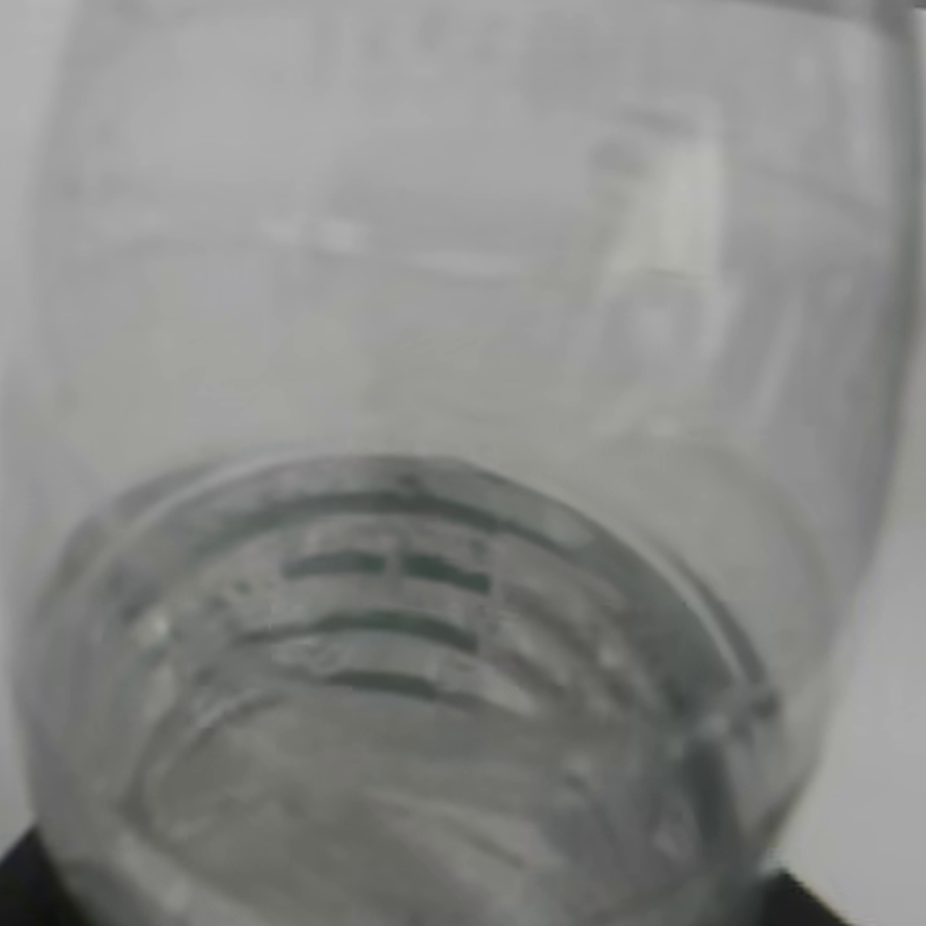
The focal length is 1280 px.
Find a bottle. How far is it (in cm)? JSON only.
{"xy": [460, 384], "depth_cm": 31.0}
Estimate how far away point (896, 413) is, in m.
0.310
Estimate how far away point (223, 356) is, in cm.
31.1
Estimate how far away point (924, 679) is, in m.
0.233
